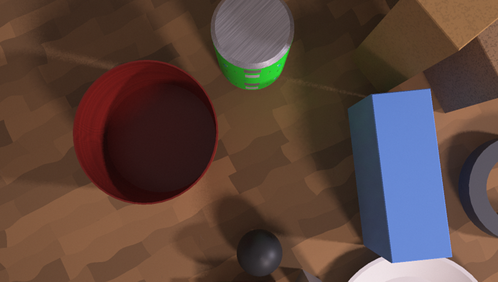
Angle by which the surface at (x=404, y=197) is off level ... 0°
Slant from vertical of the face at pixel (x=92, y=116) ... 5°
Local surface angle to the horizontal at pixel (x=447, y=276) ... 28°
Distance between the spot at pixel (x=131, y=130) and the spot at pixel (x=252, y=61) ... 17.7 cm
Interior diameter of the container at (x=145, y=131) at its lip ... 13.2 cm
